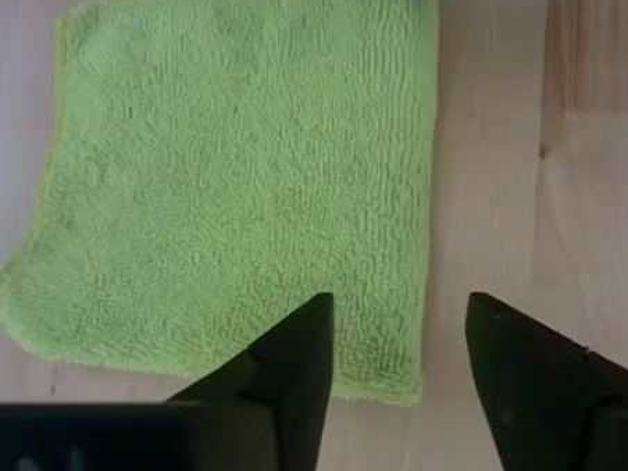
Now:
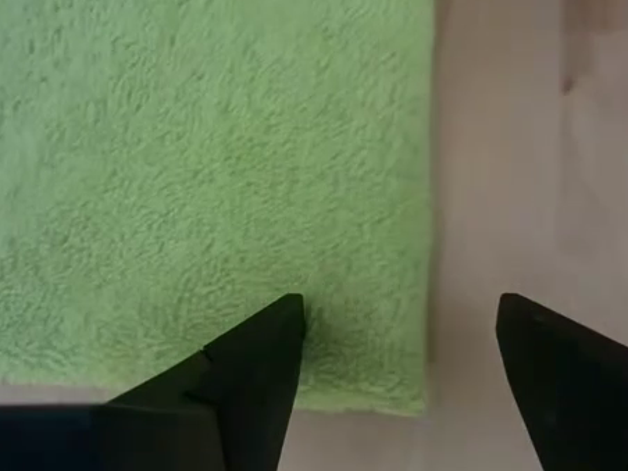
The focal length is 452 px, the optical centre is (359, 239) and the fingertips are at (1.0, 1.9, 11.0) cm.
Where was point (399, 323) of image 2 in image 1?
[402, 334]
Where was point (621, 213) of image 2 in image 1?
[586, 256]
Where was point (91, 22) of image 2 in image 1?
[175, 94]
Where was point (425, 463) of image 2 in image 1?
[417, 452]
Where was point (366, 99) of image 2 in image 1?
[382, 161]
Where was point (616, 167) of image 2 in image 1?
[582, 219]
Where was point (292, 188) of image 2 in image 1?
[322, 225]
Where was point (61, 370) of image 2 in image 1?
[145, 359]
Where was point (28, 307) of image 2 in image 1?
[121, 311]
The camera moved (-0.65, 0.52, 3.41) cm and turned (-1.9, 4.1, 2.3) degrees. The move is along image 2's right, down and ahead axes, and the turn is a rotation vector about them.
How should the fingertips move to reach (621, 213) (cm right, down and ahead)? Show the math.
Match in image 1: (586, 256)
Lens distortion: small
With the camera's turn undone = (586, 256) rotated by (1.9, -4.1, -2.3) degrees = (547, 233)
Shift in x = 547 - 621 = -74 px
Pixels from centre = 547 - 359 = 188 px
Depth = (focal length × move right - pixels from centre × move ahead) / shift = (452 × (-0.65) - 188 × 3.41) / (-74) = (-293.8 - 641.08) / (-74) = -934.88 / (-74) = 12.6 cm
Right of the camera = (x - centre x) × depth / focal length = (621 - 359) × 12.6 / 452 = 7.3 cm
Down from the camera = (y - centre y) × depth / focal length = (213 - 239) × 12.6 / 452 = -0.7 cm
From the fingertips = (right, down, depth) - fingertips = (7.3, -0.7, 12.6) - (1.0, 1.9, 11.0) = (6.3, -2.6, 1.6) cm
Between the fingers? no
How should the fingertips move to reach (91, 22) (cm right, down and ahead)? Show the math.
Match in image 1: (175, 94)
Lens distortion: small
With the camera's turn undone = (175, 94) rotated by (1.9, -4.1, -2.3) degrees = (127, 81)
Shift in y = 81 - 22 = 59 px
Pixels from centre = 81 - 239 = -158 px
Depth = (focal length × move down - pixels from centre × move ahead) / shift = (452 × 0.52 - (-158) × 3.41) / 59 = (235.04 - (-538.78)) / 59 = 773.82 / 59 = 13.1 cm
Right of the camera ≈ -7.9 cm
Down from the camera ≈ -6.4 cm
From the fingertips = (right, down, depth) - fingertips = (-7.9, -6.4, 13.1) - (1.0, 1.9, 11.0) = (-8.9, -8.3, 2.1) cm
Between the fingers? no
